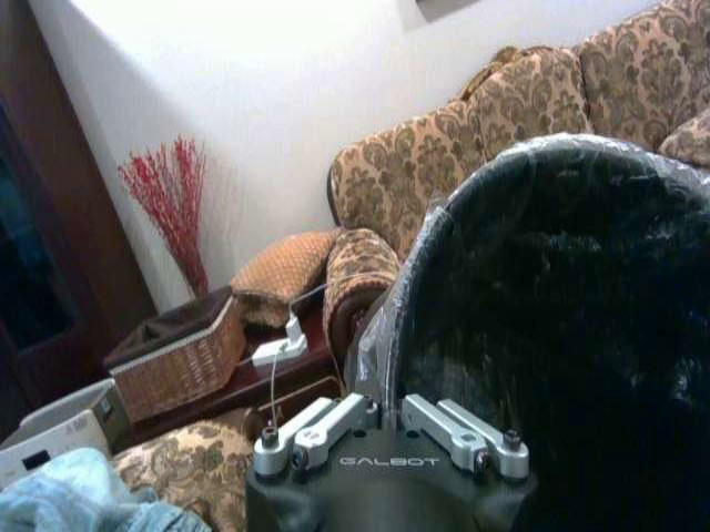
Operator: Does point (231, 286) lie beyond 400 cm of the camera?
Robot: No
